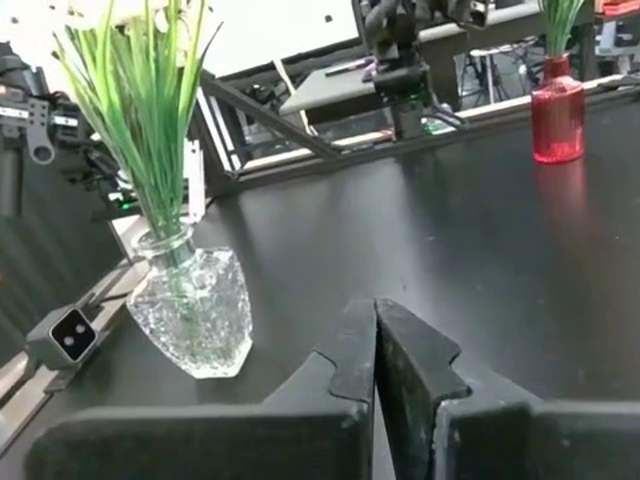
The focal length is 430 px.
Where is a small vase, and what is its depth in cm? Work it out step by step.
Position in the image: (187, 302)
Endpoints: (127, 303), (248, 303)
Size in pixels = 248 - 127 = 121 px
Real size: about 9.0 cm
Distance = focal length * real size / size in pixels = 430 * 9.0 / 121 = 32.0 cm
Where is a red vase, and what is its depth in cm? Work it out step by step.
Position in the image: (560, 94)
Endpoints: (556, 59), (560, 162)
Size in pixels = sqrt((560 - 556)^2 + (162 - 59)^2) = 103 px
Real size: about 12.3 cm
Distance = focal length * real size / size in pixels = 430 * 12.3 / 103 = 51.3 cm
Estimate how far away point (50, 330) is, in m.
0.402
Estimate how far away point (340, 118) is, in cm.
112.1
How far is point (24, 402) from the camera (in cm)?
38.2
